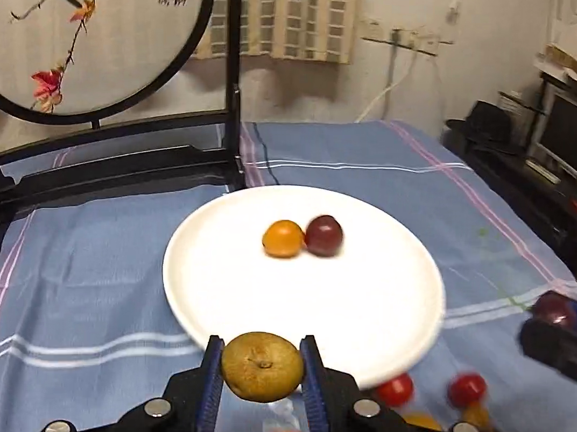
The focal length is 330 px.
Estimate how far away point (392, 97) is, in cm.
105.6
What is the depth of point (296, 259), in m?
0.332
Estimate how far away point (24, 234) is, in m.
0.345
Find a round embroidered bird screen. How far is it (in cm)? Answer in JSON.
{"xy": [88, 14], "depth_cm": 24.3}
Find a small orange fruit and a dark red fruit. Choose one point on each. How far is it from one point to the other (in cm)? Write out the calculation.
Small orange fruit: pixel (283, 238), depth ≈ 31.4 cm
Dark red fruit: pixel (325, 236), depth ≈ 31.6 cm
Offset across the image ≈ 4.1 cm
Depth offset = 31.6 − 31.4 = 0.2 cm
Straight-line distance = √(offset across the image² + depth offset²) = √(4.1² + 0.2²) = 4.1 cm
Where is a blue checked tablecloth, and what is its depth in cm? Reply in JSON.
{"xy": [50, 288], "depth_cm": 28.6}
